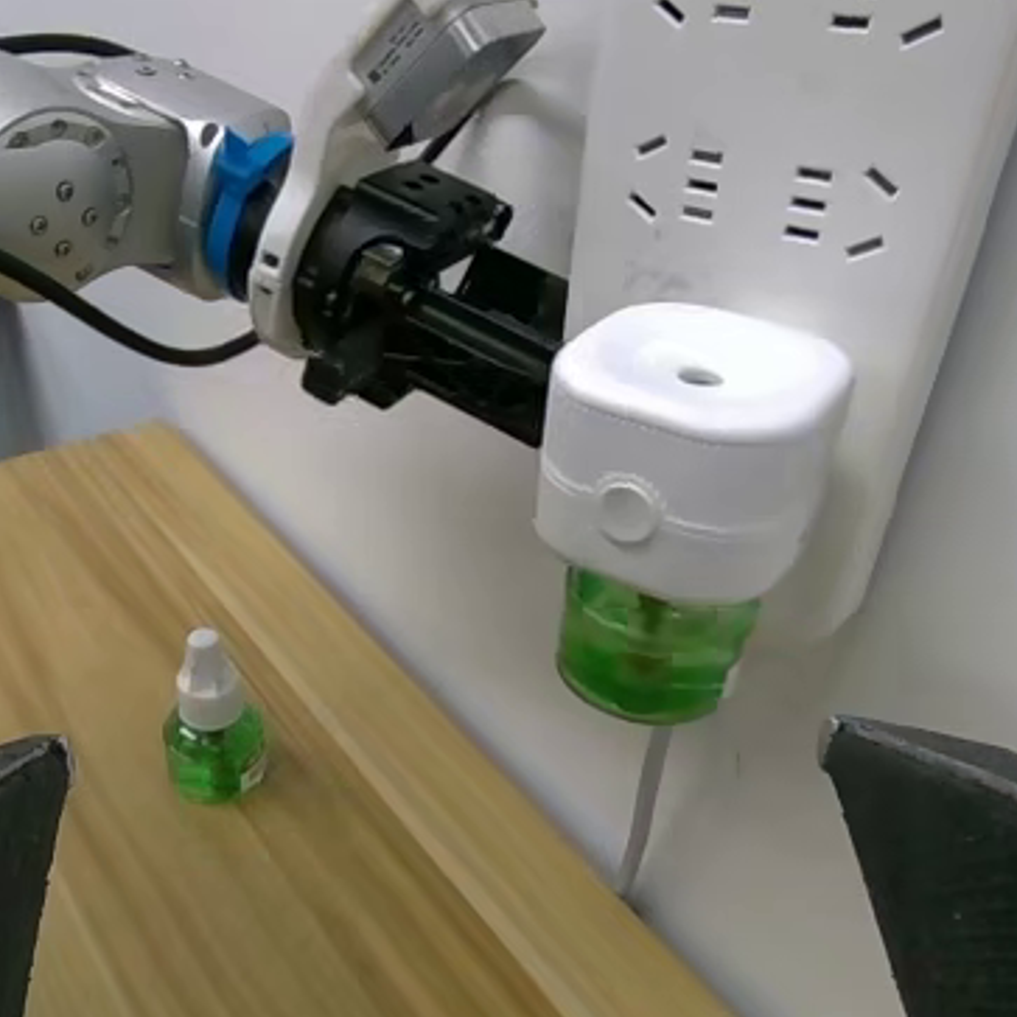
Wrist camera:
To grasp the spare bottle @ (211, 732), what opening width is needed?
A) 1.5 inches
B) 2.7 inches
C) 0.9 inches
A
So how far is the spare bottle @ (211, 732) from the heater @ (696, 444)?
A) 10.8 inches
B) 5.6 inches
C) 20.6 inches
A
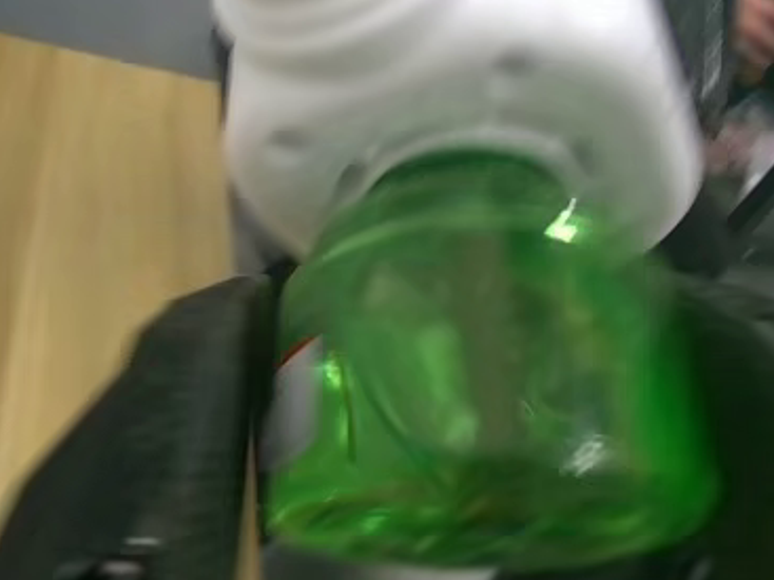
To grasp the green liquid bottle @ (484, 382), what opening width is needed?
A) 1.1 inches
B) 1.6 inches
B
